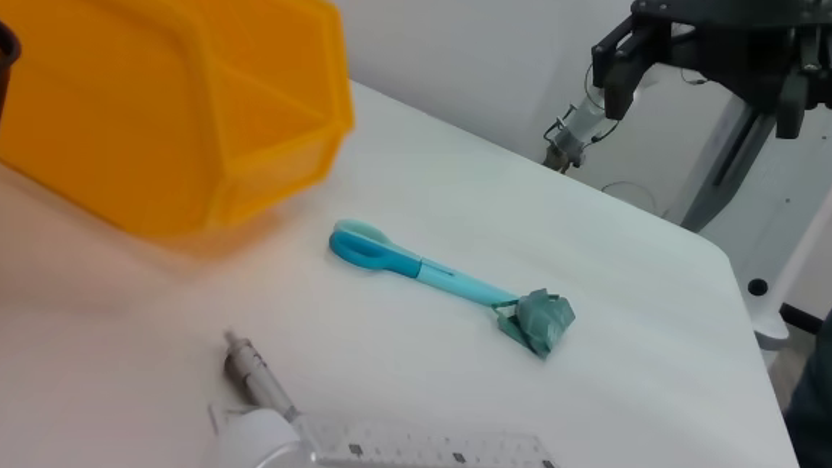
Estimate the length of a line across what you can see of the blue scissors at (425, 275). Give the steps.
Actual size: about 9.9 cm
Edge pixels: (334, 231), (490, 307)
Size in pixels = sqrt((490 - 334)^2 + (307 - 231)^2) = 174 px
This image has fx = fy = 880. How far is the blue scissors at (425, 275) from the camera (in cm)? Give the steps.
Distance = focal length * actual size / size in pixels = 880 * 9.9 / 174 = 50.1 cm
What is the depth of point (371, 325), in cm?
44.0
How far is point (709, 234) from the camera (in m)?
2.015
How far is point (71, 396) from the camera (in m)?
0.320
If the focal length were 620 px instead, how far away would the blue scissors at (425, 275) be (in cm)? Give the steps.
Distance = focal length * actual size / size in pixels = 620 * 9.9 / 174 = 35.3 cm
